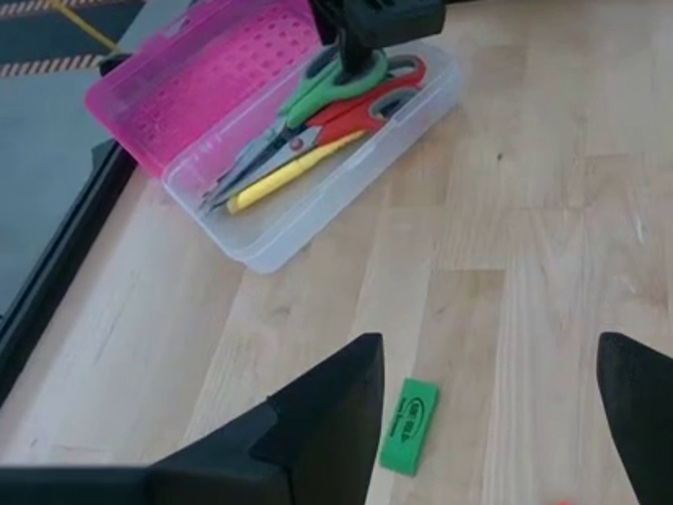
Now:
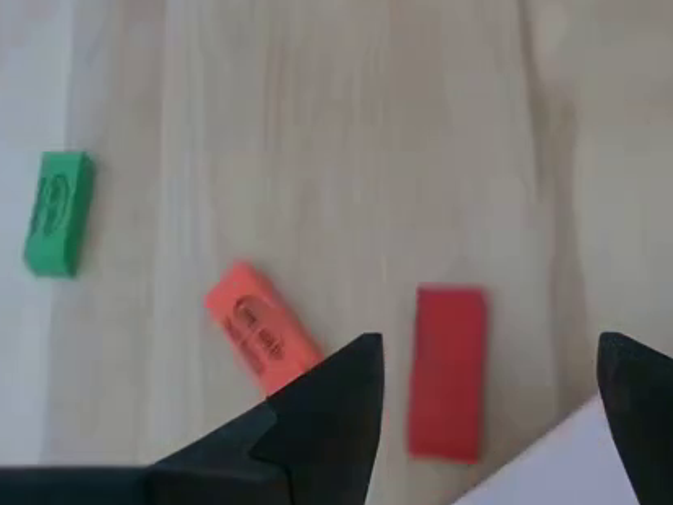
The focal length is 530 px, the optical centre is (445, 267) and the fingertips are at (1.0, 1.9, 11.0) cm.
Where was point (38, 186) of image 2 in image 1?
[398, 402]
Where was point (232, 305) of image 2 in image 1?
out of view
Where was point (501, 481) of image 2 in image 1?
out of view
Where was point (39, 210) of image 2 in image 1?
[398, 420]
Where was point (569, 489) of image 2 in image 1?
out of view
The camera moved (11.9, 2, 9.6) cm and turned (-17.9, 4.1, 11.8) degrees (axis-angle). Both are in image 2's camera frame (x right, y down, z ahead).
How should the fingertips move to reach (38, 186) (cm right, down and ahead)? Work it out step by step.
Match in image 1: (398, 402)
Lens distortion: small
With the camera's turn undone = (398, 402) rotated by (17.9, -4.1, -11.8) degrees = (373, 245)
Parallax in x = 373 - 38 = 335 px
Pixels from centre = 373 - 445 = -72 px
Depth = (focal length * move right - pixels from centre * move ahead) / parallax = (530 * 11.9 - (-72) * 9.6) / 335 = (6307 - (-691.2)) / 335 = 6998.2 / 335 = 20.9 cm
Right of the camera: about -16.3 cm
Down from the camera: about -3.2 cm
From the fingertips = (right, down, depth) - fingertips = (-16.3, -3.2, 20.9) - (1.0, 1.9, 11.0) = (-17.3, -5.1, 9.9) cm
Between the fingers? no
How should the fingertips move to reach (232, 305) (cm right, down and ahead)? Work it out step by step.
Match in image 1: out of view, so can't triangulate
Depth: about 17.3 cm
Right of the camera = (x - centre x) * depth / focal length = (232 - 445) * 17.3 / 530 = -7.0 cm
Down from the camera = (y - centre y) * depth / focal length = (305 - 267) * 17.3 / 530 = 1.2 cm
From the fingertips = (right, down, depth) - fingertips = (-7.0, 1.2, 17.3) - (1.0, 1.9, 11.0) = (-8.0, -0.7, 6.3) cm
Between the fingers? no
